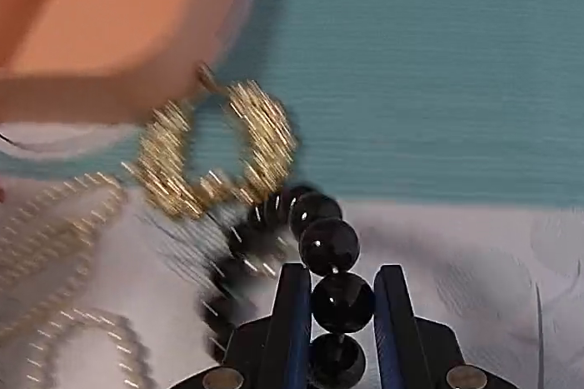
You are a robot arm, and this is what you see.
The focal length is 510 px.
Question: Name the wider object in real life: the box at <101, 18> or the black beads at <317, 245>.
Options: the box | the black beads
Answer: the box

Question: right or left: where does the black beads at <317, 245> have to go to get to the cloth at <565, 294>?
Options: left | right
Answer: right

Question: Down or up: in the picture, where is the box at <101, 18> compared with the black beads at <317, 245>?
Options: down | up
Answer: up

